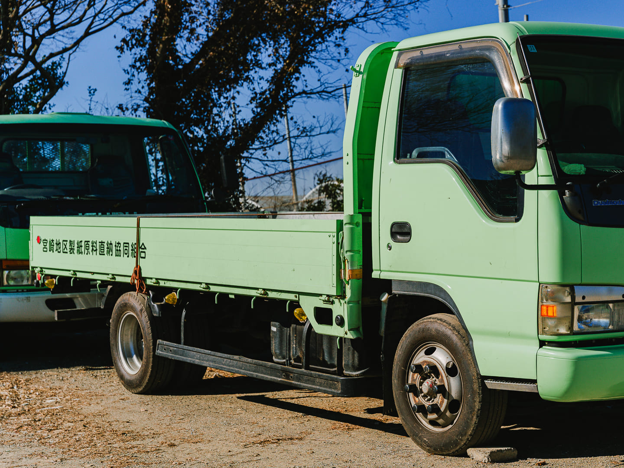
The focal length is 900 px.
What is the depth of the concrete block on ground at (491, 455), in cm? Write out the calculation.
Edges: (467, 454), (517, 453)
Actual span ~ 27.5 cm
Span in the image = sqrt((517 - 467)**2 + (454 - 453)**2) = 50 px
Depth = focal length * actual span / span in the image = 900 * 27.5 / 50 = 495.0 cm
